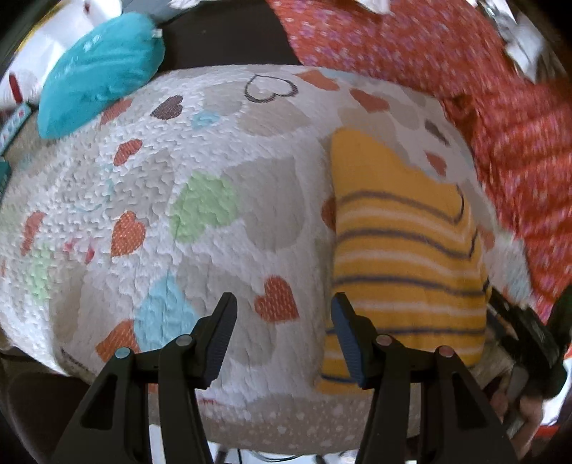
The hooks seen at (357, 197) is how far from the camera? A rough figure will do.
I don't see the hooks anywhere in the frame.
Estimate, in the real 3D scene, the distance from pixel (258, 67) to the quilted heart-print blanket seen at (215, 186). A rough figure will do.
367 millimeters
